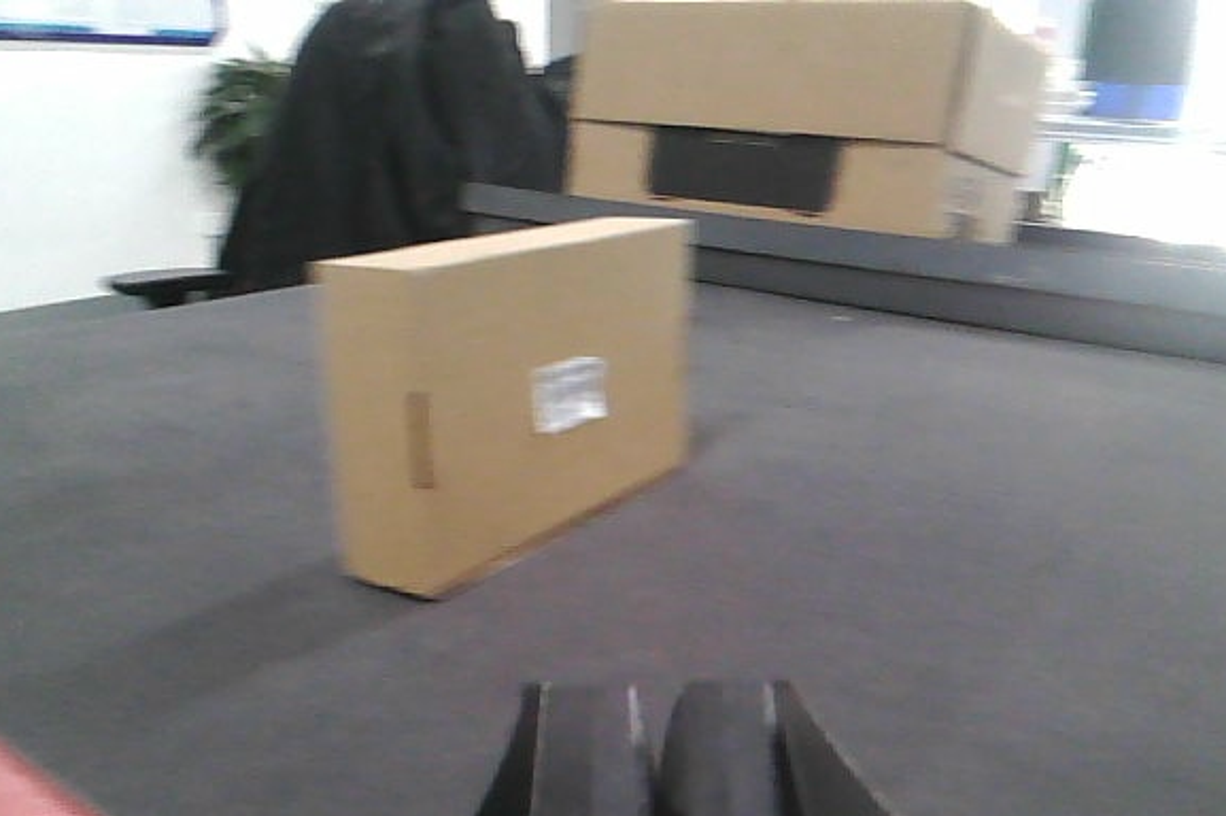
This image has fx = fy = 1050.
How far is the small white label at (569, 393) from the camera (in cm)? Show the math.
Real span ≈ 3.6 cm
Endpoints: (568, 360), (571, 430)
Span in pixels = √((571 − 568)² + (430 − 360)²) = 70 px
Depth = focal length × real span ÷ span in pixels = 1050 × 3.6 ÷ 70 = 54.0 cm
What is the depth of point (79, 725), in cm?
38.0
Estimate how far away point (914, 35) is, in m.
1.094
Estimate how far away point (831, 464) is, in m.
0.642
